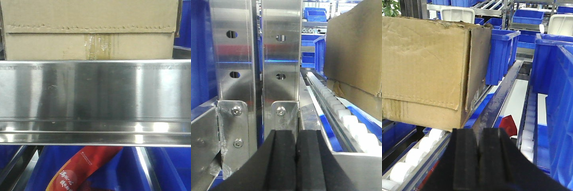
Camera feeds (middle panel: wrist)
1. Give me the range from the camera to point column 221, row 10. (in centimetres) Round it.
22 centimetres.
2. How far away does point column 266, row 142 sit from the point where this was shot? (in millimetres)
100 millimetres.
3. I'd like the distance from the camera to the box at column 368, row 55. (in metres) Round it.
0.32 metres.
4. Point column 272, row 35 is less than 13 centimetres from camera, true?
No.
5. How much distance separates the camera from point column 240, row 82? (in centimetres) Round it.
25 centimetres.
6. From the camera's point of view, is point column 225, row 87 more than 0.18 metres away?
Yes.
